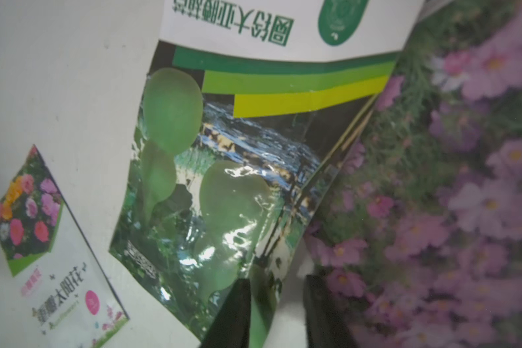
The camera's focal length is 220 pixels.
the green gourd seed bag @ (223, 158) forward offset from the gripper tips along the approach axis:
29 mm
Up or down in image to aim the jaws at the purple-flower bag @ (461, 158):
up
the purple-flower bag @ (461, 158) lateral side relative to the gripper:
right
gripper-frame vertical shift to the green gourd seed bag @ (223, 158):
up by 41 mm
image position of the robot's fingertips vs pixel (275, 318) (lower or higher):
higher
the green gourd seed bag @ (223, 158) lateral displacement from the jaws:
left by 21 mm
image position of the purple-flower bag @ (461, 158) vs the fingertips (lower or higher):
higher
